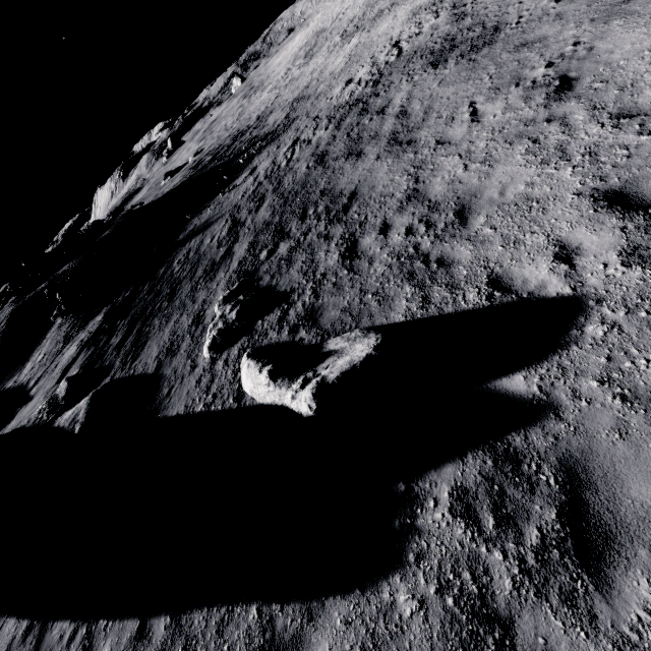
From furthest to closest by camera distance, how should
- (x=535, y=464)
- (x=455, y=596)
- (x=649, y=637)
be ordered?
(x=535, y=464), (x=455, y=596), (x=649, y=637)

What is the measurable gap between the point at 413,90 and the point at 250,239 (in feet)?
28.0

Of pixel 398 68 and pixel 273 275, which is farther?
pixel 398 68

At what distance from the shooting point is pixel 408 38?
17.2 metres

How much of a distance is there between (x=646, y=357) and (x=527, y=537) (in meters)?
2.50

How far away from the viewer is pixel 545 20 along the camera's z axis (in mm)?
9633

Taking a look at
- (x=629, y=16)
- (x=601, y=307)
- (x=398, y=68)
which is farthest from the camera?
(x=398, y=68)

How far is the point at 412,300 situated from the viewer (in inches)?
251

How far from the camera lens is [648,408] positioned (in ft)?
11.6

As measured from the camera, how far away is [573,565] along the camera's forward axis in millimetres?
3188

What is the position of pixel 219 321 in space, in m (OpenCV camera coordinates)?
(-3.14, -0.11, 9.62)

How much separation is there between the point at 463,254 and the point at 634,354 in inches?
125

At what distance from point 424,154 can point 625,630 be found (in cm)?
1000

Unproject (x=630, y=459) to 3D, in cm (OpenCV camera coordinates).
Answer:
(318, 139, 339)

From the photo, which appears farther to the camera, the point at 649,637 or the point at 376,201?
the point at 376,201

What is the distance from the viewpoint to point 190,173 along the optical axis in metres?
32.7

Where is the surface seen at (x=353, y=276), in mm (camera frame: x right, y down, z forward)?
(676, -1192, 7863)

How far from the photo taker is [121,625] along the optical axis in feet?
18.3

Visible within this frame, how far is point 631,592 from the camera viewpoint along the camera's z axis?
2.89 meters

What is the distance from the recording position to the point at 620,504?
324cm

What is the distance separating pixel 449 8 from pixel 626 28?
12.2 m

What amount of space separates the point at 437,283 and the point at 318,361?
109 inches
